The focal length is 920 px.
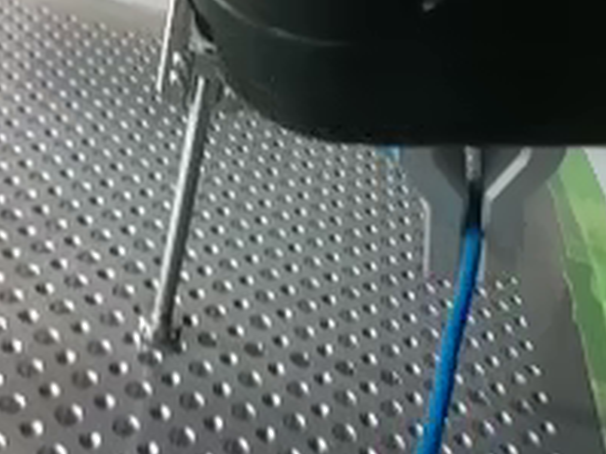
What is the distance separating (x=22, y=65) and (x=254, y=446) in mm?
339

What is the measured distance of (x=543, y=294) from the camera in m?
0.495

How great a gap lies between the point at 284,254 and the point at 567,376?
15.1cm

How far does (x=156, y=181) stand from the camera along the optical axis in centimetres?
50.3

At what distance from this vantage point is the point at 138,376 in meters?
0.366

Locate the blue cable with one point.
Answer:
(443,382)

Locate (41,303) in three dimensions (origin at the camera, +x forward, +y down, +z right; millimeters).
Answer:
(391, 31, -106)

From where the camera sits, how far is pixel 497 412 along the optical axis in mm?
395

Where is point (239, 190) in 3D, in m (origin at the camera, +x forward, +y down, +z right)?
(0.515, -0.020, -0.035)

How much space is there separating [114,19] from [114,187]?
253 millimetres

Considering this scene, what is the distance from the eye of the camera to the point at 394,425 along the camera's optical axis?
373 mm

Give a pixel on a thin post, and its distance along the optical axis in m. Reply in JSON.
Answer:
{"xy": [181, 211], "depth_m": 0.364}

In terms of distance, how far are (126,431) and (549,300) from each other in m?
0.248

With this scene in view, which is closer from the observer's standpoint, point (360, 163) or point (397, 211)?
point (397, 211)

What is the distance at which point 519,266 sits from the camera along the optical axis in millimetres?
516

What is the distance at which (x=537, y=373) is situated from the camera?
430 millimetres

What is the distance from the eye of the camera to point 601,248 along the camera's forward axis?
22.07 inches

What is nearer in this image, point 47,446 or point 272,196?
point 47,446
